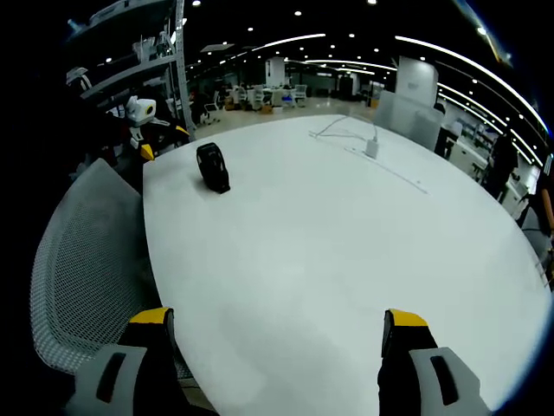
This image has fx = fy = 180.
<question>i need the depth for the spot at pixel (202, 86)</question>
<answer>352.3 centimeters</answer>
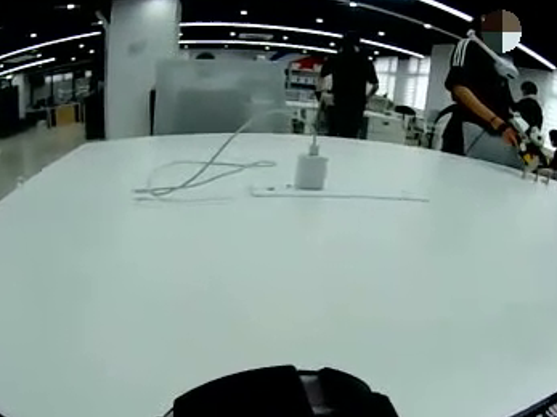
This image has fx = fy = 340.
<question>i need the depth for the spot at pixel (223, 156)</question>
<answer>70.5 centimeters</answer>
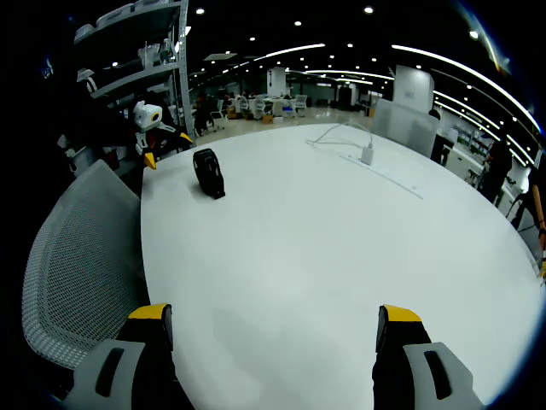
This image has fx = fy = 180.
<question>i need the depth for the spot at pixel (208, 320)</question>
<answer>16.1 centimeters</answer>
